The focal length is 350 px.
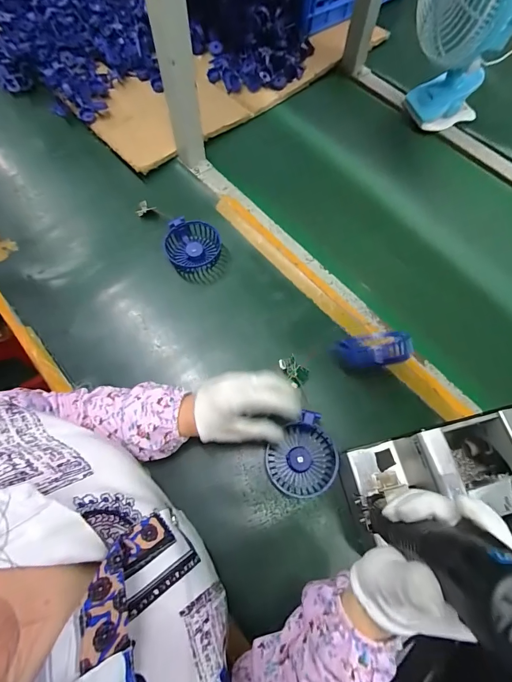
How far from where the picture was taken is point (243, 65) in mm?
705

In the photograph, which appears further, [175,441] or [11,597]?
[175,441]

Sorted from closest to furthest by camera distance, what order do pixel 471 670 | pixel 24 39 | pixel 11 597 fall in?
pixel 11 597
pixel 471 670
pixel 24 39

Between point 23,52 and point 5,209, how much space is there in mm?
329

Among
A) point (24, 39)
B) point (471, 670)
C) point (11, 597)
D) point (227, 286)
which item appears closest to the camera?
point (11, 597)

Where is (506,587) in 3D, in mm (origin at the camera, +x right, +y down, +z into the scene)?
(103, 101, 144)

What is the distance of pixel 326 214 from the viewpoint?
657 mm

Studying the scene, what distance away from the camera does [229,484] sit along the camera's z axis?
0.453 meters

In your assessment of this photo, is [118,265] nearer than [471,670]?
No

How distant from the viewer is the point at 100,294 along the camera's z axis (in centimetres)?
56.6

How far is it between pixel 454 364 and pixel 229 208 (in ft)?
1.565

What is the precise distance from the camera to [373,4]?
673 mm

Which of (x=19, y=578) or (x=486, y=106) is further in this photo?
(x=486, y=106)

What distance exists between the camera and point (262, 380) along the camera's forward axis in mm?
393

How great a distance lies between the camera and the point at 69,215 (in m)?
0.610

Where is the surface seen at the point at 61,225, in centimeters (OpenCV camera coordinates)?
(-33.3, -19.7, 60.0)

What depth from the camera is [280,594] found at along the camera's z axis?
16.09 inches

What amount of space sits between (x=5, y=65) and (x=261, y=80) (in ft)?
1.636

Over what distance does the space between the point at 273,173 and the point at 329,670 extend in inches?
27.71

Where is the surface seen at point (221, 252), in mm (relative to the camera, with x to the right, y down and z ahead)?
(-57, -146, 579)

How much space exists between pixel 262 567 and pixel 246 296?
1.222 feet

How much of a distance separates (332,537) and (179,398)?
0.250 m

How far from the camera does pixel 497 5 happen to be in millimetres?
482
